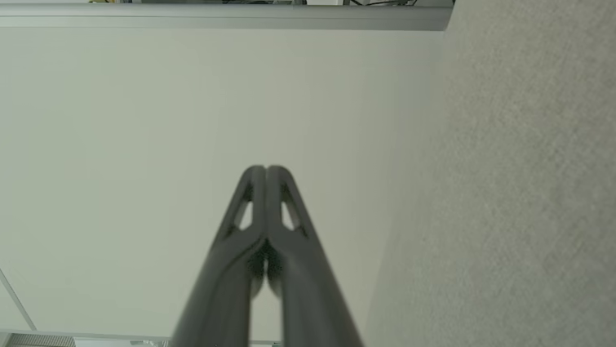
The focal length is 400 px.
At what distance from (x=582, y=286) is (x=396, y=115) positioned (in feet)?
1.978

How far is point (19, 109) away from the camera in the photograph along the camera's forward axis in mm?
702

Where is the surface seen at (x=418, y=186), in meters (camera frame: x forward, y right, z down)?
(0.427, 0.113, 0.013)

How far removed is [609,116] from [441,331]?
9.33 inches

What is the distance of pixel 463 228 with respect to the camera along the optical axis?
0.310m

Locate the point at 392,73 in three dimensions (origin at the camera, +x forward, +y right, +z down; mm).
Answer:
(715, 148, -178)

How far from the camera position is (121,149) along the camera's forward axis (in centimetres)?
77.7

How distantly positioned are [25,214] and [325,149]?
69.9 cm

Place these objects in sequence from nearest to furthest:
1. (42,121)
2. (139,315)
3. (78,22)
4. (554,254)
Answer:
1. (554,254)
2. (78,22)
3. (42,121)
4. (139,315)

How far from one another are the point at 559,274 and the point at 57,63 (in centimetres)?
76.2

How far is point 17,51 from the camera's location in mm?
635

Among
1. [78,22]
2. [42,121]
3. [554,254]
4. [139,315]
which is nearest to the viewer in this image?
[554,254]

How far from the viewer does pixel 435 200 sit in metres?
0.373

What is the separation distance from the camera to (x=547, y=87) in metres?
0.212

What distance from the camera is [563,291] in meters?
0.203

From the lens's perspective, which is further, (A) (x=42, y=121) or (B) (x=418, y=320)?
(A) (x=42, y=121)

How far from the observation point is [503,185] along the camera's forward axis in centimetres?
25.5

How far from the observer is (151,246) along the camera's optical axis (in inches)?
37.66

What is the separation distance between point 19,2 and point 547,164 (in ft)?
2.478

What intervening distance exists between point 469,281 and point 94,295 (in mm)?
1070

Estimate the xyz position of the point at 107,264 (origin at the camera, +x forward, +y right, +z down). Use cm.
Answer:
(98.4, -51.1, 23.1)

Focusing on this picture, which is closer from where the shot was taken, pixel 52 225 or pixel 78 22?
pixel 78 22

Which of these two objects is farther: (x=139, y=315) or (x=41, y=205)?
(x=139, y=315)
